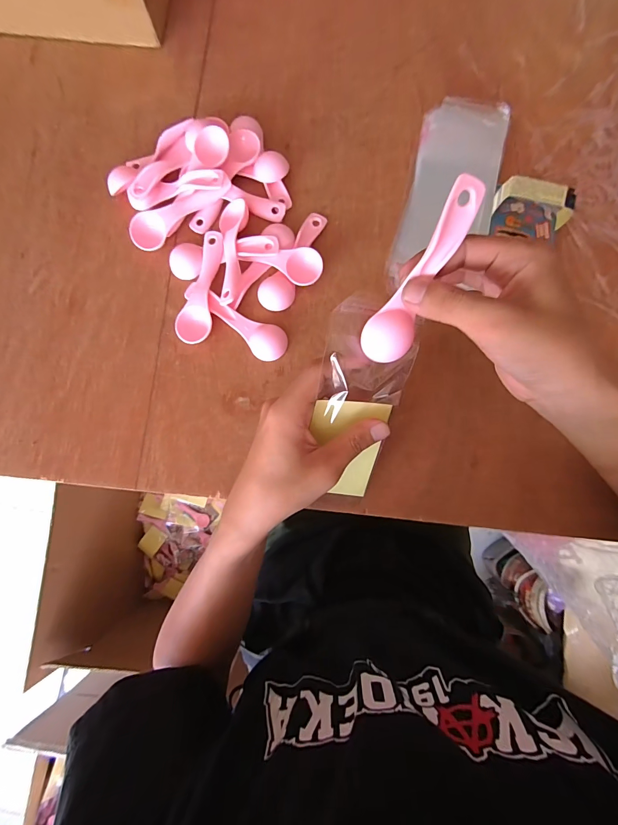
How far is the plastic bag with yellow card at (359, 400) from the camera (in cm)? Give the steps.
Edges: (368, 298), (330, 494)
Real size across the view ≈ 15.4 cm
Apparent size = √((368 − 330)² + (494 − 298)²) = 200 px
Focal length ≈ 350 px
Depth = focal length × real size ÷ apparent size = 350 × 15.4 ÷ 200 = 26.9 cm
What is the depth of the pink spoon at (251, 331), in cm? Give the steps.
Edges: (208, 307), (286, 349)
Real size across the view ≈ 8.6 cm
Apparent size = √((286 − 208)² + (349 − 307)²) = 89 px
Depth = focal length × real size ÷ apparent size = 350 × 8.6 ÷ 89 = 33.8 cm
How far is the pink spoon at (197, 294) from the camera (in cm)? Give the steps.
Edges: (222, 236), (185, 343)
Real size across the view ≈ 11.2 cm
Apparent size = √((222 − 185)² + (343 − 236)²) = 113 px
Depth = focal length × real size ÷ apparent size = 350 × 11.2 ÷ 113 = 34.7 cm
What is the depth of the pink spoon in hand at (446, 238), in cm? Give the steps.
Edges: (469, 175), (374, 362)
Real size across the view ≈ 12.8 cm
Apparent size = √((469 − 374)² + (362 − 175)²) = 210 px
Depth = focal length × real size ÷ apparent size = 350 × 12.8 ÷ 210 = 21.3 cm
